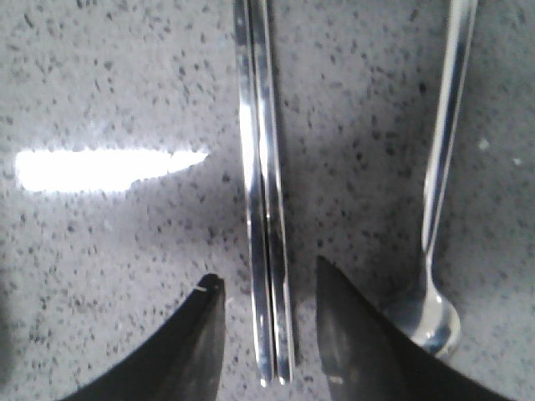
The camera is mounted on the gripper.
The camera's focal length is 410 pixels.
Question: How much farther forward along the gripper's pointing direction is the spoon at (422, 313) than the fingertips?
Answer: Roughly 2.4 cm.

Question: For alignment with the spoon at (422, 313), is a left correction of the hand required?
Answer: No

